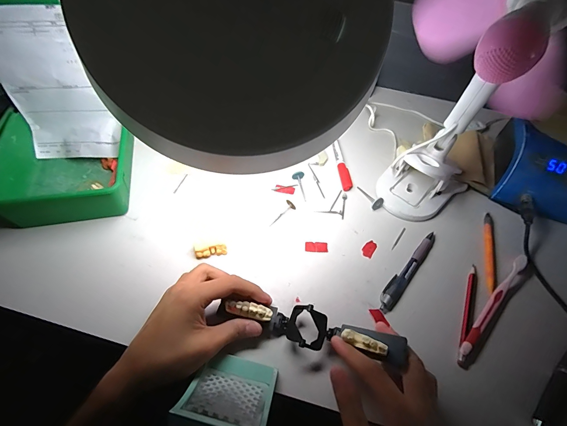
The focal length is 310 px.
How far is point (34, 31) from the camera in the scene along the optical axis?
37.8 cm

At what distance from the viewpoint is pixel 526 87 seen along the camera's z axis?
431 mm

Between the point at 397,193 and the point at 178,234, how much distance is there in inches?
12.32

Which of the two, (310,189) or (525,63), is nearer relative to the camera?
(525,63)

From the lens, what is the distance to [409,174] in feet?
1.572

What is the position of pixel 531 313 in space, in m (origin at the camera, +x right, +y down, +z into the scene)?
(0.298, 0.121, 0.374)

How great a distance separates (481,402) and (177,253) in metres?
0.368

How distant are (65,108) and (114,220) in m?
0.181

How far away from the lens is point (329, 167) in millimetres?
492

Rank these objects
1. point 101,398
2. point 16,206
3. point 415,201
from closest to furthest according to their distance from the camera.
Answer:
point 101,398, point 16,206, point 415,201

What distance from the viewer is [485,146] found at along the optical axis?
53.9cm

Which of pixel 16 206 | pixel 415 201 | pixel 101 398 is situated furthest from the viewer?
pixel 415 201

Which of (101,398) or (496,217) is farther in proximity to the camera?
(496,217)

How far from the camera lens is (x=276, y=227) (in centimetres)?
42.3

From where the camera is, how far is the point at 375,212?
451mm

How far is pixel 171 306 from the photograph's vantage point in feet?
0.966

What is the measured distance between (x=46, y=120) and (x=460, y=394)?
2.054ft

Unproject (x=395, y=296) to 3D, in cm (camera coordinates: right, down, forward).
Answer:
(13.5, 10.1, 37.7)

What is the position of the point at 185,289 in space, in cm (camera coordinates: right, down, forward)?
(-9.5, 7.4, 30.1)

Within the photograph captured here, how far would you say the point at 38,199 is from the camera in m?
0.356

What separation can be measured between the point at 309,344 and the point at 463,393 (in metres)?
0.163

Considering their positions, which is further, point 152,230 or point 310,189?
point 310,189

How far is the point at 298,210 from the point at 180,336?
0.226 meters
